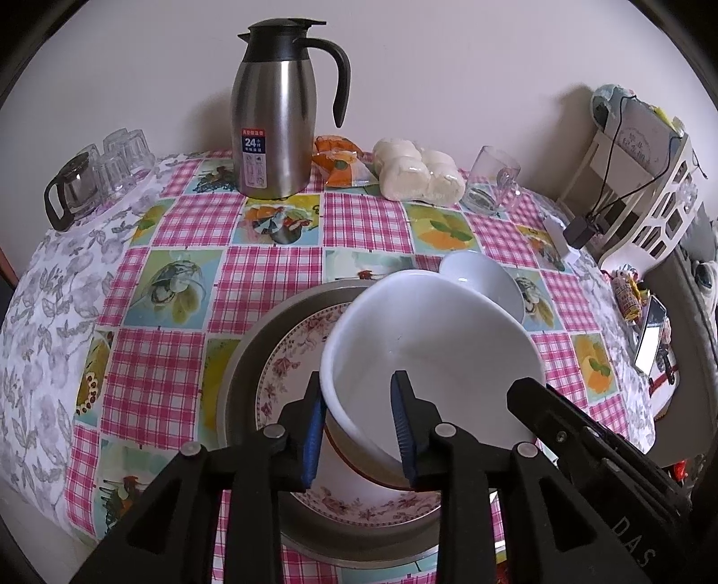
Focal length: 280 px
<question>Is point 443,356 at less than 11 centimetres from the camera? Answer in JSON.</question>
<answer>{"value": false}</answer>
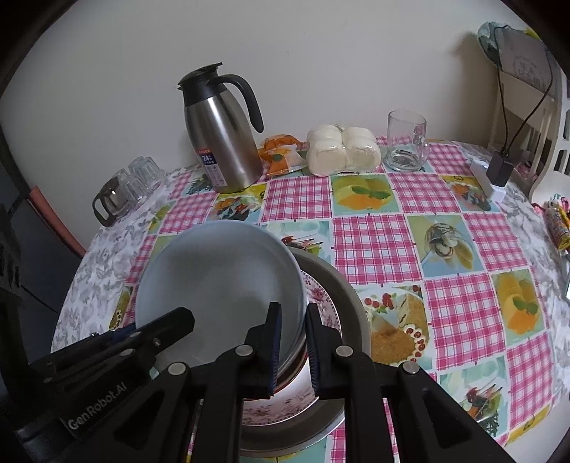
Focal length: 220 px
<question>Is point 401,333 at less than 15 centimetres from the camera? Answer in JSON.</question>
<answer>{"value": false}</answer>
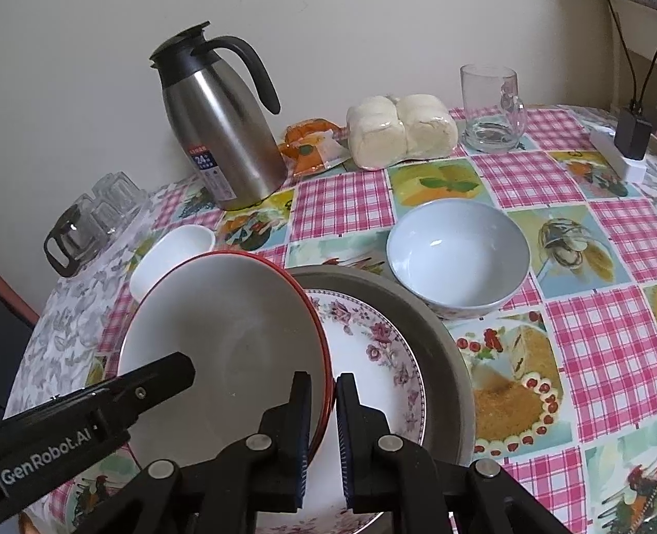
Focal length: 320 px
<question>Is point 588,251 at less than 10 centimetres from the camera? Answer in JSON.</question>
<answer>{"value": false}</answer>
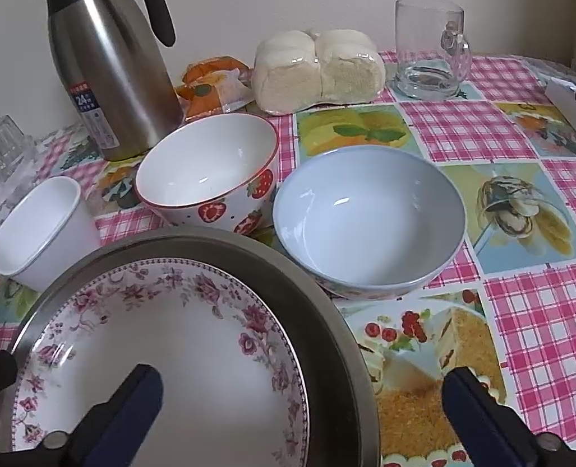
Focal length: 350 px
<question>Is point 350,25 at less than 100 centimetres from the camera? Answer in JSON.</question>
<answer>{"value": true}</answer>
